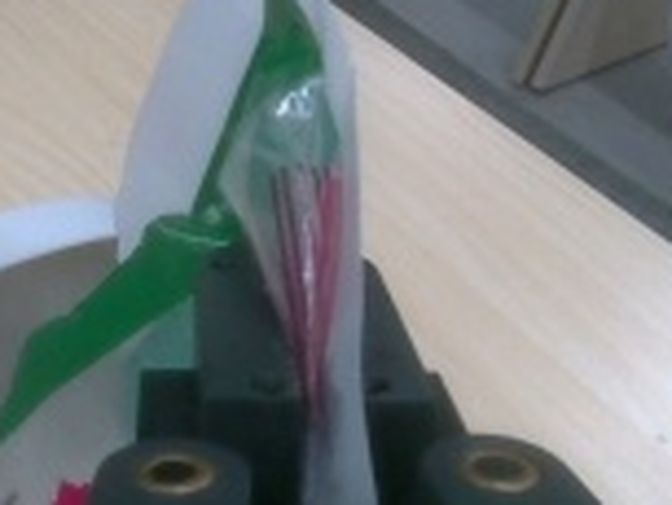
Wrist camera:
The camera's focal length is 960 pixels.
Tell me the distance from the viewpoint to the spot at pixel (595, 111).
1.934 m.
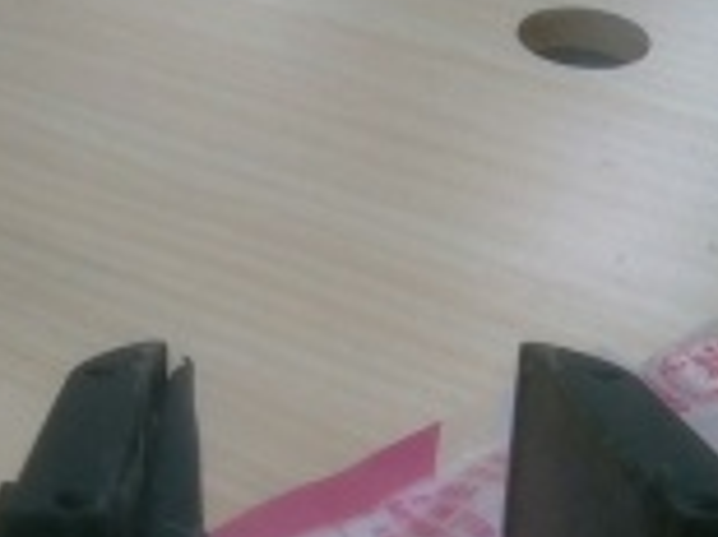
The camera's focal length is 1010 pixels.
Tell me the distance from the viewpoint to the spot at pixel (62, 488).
0.072 m.
